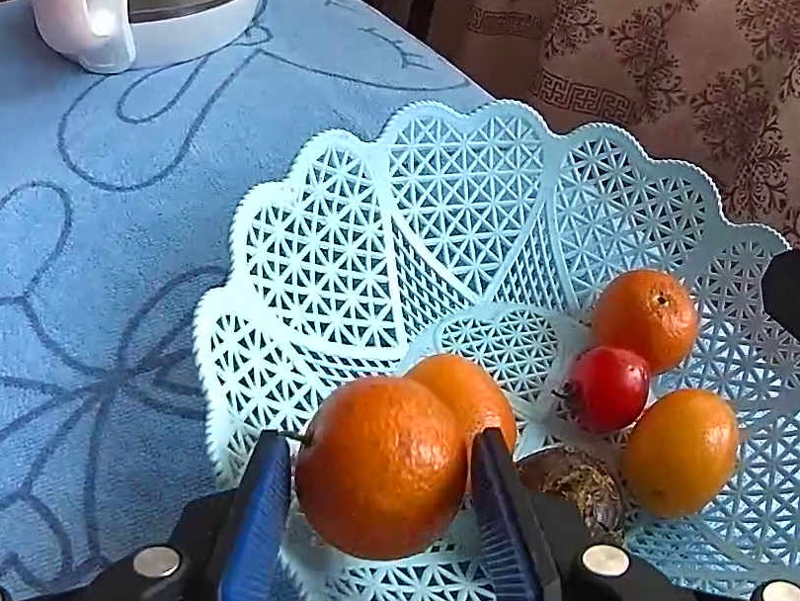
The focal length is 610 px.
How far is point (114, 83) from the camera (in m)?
0.300
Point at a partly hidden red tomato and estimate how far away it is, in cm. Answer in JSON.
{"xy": [608, 381], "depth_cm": 18.3}
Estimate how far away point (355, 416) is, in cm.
10.7
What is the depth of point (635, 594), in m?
0.065
